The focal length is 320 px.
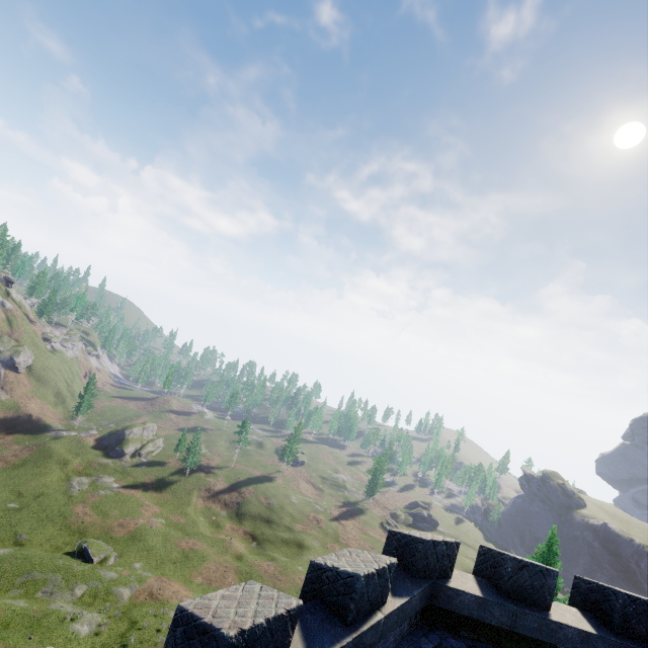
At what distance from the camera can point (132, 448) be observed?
69.6 meters

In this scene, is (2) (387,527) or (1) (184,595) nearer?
(1) (184,595)

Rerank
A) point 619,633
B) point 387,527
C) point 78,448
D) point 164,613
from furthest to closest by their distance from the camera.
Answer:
point 387,527 > point 78,448 > point 164,613 > point 619,633

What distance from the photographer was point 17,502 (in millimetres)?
46250

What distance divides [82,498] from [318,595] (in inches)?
2488

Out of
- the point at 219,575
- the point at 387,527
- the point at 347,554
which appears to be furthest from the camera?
the point at 387,527

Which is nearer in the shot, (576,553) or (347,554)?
(347,554)

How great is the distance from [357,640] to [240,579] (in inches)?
1998

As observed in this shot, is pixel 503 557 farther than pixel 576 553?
No

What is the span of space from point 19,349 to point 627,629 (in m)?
104

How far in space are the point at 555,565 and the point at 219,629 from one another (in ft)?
88.7

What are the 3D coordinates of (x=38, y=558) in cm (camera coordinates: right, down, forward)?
(-3161, 2600, 3594)

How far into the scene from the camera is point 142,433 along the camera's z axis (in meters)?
76.0

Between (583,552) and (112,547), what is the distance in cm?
9738

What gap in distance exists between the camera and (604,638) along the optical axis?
8.10 meters

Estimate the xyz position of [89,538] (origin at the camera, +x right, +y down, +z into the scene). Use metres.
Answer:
(-31.92, 29.16, 44.12)

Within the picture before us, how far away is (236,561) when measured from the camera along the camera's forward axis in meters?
49.0

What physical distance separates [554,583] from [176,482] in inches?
2869

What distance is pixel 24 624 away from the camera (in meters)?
26.6

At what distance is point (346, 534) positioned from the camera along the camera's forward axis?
66.3 metres

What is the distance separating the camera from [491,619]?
8.10 m

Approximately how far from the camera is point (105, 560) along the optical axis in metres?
38.5

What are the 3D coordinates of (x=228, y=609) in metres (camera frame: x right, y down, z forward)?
(-1.38, 4.10, 4.66)
